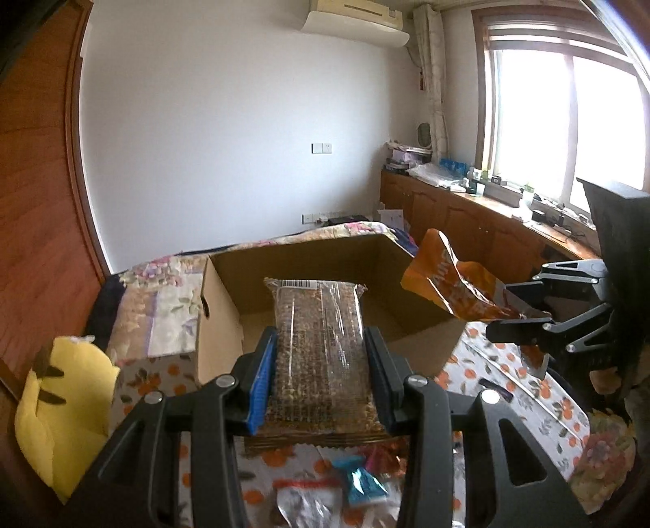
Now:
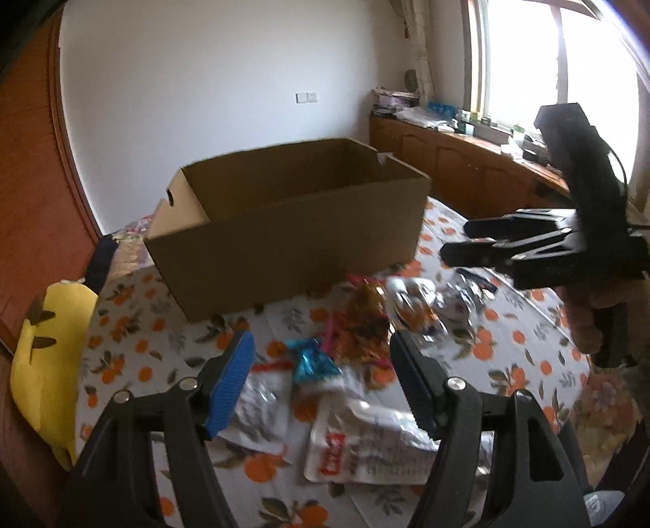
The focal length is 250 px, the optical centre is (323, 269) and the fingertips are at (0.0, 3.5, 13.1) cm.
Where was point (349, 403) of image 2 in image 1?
[390, 510]
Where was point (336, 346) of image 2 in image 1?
[380, 467]
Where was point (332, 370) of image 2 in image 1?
[379, 491]
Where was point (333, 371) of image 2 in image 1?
[379, 492]
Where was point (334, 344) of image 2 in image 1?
[377, 465]
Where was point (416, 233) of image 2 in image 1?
[446, 356]
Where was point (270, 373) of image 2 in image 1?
[322, 490]
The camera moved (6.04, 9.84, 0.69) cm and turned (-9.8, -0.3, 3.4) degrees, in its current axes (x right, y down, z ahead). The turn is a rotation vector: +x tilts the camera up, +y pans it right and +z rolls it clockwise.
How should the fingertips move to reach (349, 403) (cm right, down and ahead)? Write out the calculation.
Same point in image 1: (390, 510)
Lens distortion: too large to triangulate
Depth by eye: about 18.5 cm
Right of the camera: about 2.2 cm
Down from the camera: about 11.1 cm
Offset = (right, down, depth) - fingertips = (2.2, 11.1, 18.5) - (0.0, 3.5, 13.1) = (2.2, 7.6, 5.4) cm
Between the fingers? no
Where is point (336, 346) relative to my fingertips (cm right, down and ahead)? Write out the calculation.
Same point in image 1: (380, 467)
Lens distortion: too large to triangulate
Depth by eye: about 22.0 cm
Right of the camera: about 1.2 cm
Down from the camera: about 7.0 cm
Offset = (right, down, depth) - fingertips = (1.2, 7.0, 22.0) - (0.0, 3.5, 13.1) = (1.2, 3.5, 8.9) cm
Between the fingers? no
